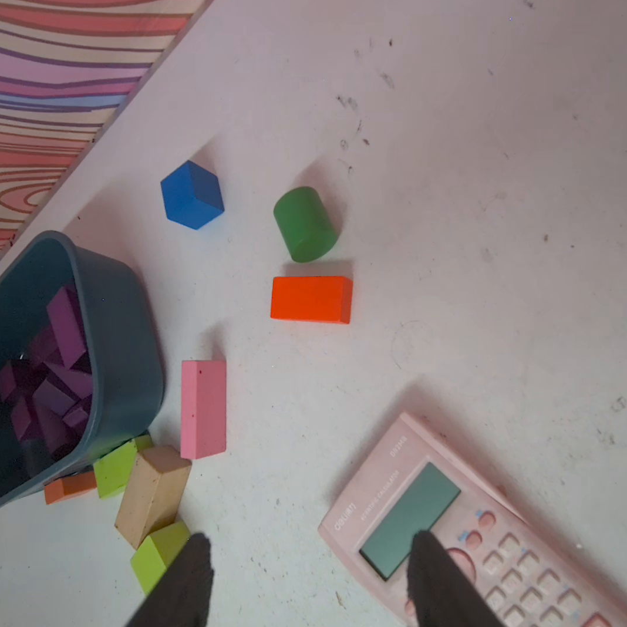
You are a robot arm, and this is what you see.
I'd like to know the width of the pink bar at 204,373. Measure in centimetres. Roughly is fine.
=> 3 centimetres
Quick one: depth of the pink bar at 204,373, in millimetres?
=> 269 millimetres
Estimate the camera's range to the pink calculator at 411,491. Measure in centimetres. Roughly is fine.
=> 20 centimetres
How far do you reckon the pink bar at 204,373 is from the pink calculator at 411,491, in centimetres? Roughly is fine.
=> 15 centimetres
